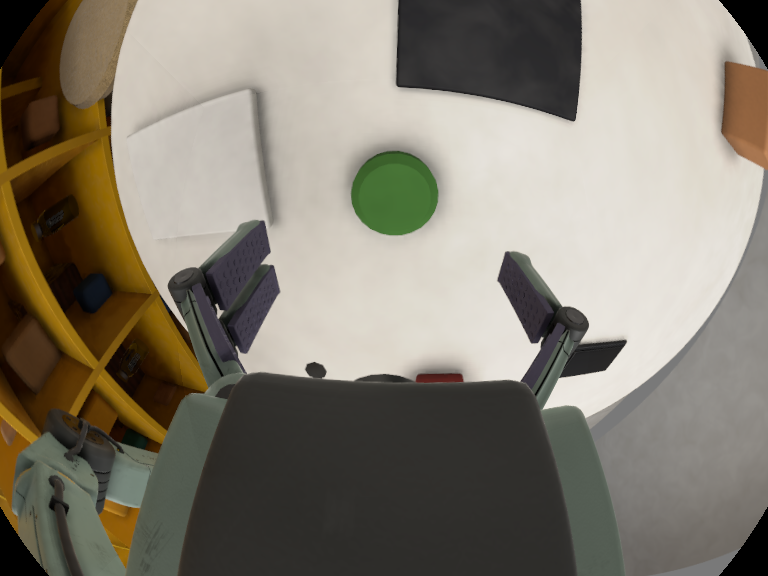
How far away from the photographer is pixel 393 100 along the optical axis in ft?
0.559

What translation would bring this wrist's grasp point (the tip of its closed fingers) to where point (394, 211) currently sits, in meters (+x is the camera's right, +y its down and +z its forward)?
(0.007, -0.046, 0.072)

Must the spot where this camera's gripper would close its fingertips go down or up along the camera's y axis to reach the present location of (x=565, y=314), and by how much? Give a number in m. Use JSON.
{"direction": "down", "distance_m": 0.024}

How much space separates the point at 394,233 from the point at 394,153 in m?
0.066

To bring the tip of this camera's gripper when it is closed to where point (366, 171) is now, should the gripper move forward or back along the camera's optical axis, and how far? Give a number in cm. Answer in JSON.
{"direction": "forward", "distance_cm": 5.5}

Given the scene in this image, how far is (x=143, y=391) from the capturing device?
3.283ft

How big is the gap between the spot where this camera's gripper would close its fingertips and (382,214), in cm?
8.6

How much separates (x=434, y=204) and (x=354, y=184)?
0.065m

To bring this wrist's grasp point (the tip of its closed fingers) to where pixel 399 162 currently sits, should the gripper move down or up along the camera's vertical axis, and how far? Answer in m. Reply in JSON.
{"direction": "up", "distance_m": 0.078}

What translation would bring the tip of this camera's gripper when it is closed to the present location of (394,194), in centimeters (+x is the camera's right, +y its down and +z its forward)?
(0.7, -5.8, 6.3)

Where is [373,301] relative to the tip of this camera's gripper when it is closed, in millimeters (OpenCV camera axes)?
(-13, 29, 158)

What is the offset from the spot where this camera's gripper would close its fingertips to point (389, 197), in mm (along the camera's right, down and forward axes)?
(3, -56, 65)

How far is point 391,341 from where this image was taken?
32.8 cm

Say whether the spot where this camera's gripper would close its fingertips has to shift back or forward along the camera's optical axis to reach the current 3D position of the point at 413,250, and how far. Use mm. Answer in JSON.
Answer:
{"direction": "forward", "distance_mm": 119}

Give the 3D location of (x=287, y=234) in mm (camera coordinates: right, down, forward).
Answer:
(-93, -52, 243)

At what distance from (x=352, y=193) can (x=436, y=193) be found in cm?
6.6

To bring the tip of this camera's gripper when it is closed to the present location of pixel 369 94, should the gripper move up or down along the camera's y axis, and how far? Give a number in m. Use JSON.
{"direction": "up", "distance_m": 0.135}

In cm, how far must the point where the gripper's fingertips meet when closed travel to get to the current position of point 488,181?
14.1

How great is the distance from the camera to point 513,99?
157mm

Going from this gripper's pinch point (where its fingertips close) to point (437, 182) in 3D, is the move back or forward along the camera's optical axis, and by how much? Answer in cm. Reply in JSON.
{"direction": "forward", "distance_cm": 7.9}
